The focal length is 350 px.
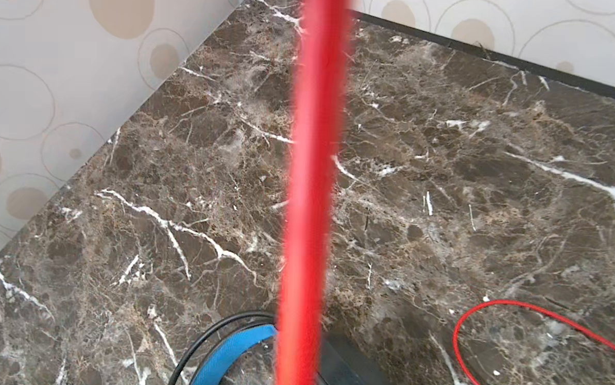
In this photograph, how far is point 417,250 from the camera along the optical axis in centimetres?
34.5

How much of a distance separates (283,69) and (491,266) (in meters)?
0.37

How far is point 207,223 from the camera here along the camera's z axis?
42.6 centimetres

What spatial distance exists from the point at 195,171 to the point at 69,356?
0.865 feet

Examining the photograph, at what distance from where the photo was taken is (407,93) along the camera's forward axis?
449 millimetres

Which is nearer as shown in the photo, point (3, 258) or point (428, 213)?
point (428, 213)

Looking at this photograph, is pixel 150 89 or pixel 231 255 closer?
pixel 231 255

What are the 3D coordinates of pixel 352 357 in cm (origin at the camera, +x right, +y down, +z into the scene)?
(3.0, 10.7, 23.0)

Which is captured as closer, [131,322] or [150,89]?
[131,322]

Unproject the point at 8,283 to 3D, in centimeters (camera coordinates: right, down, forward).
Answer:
(-43.1, 12.2, 46.5)

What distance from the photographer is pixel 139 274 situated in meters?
0.41

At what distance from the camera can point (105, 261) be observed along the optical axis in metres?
0.44

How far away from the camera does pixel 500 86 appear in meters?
0.42

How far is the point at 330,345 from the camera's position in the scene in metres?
0.23

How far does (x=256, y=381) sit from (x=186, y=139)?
0.34m

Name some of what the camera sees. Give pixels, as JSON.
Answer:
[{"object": "red cord", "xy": [317, 140]}]

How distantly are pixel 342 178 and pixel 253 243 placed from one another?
0.13 meters

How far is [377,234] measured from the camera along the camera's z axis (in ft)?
1.19
